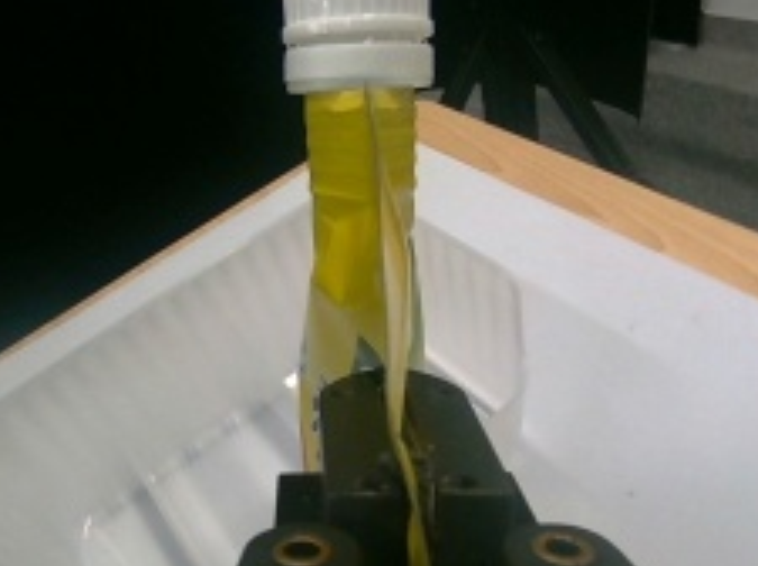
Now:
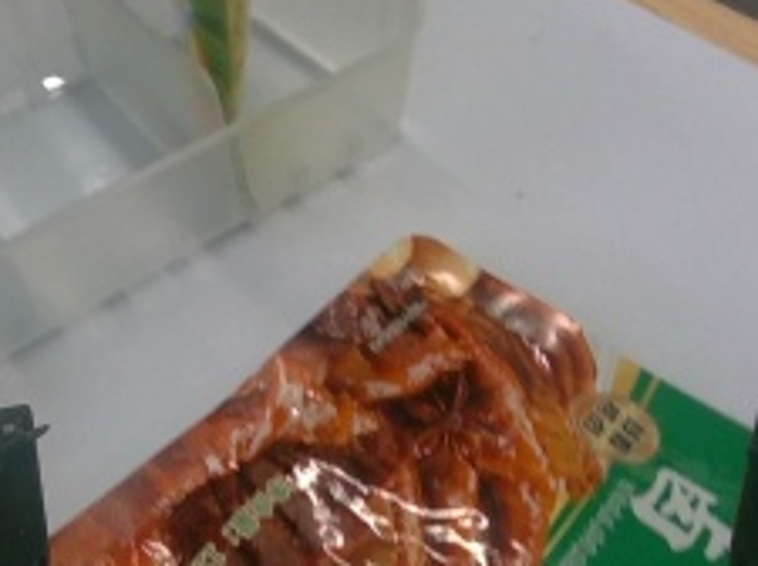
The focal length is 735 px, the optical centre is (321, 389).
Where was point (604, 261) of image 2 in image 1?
[713, 557]
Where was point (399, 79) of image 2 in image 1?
[513, 414]
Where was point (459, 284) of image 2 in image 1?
out of view
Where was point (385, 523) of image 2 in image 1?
out of view
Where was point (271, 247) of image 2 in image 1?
hidden
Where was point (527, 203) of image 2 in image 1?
[637, 501]
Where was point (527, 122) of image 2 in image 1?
[631, 415]
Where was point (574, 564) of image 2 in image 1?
out of view
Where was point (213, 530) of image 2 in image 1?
out of view
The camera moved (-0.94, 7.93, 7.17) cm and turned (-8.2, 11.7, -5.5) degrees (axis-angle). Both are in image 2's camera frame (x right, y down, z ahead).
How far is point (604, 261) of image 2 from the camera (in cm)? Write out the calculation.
Match in image 1: (713, 557)
Lens distortion: small
With the camera's turn undone = (713, 557) rotated by (8.2, -11.7, 5.5) degrees = (519, 466)
Parallax in y = 466 - 261 = 205 px
Pixels from centre = 466 - 389 = 77 px
Depth = (focal length * move down - pixels from centre * move ahead) / parallax = (735 * 7.93 - 77 * 7.17) / 205 = (5828.55 - 552.09) / 205 = 5276.46 / 205 = 25.7 cm
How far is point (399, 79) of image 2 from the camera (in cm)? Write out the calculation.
Match in image 1: (513, 414)
Lens distortion: small
With the camera's turn undone = (513, 414) rotated by (8.2, -11.7, 5.5) degrees = (361, 320)
Parallax in y = 320 - 79 = 241 px
Pixels from centre = 320 - 389 = -69 px
Depth = (focal length * move down - pixels from centre * move ahead) / parallax = (735 * 7.93 - (-69) * 7.17) / 241 = (5828.55 - (-494.73)) / 241 = 6323.28 / 241 = 26.2 cm
